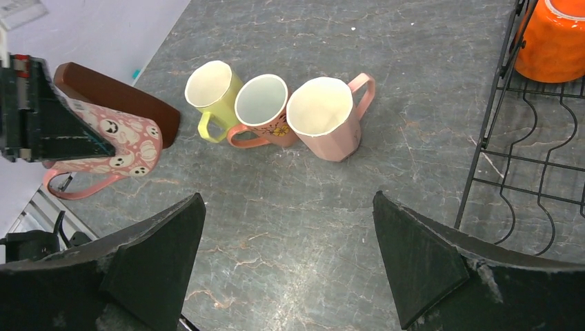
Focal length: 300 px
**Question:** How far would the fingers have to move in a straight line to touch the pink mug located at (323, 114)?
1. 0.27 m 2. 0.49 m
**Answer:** 1

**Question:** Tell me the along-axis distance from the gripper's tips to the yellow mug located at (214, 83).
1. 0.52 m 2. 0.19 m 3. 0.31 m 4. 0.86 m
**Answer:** 3

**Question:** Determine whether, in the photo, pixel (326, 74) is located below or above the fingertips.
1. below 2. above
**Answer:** 2

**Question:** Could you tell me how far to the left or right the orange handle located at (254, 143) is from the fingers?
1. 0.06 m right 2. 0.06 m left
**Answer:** 2

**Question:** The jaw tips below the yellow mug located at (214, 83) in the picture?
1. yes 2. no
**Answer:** 1

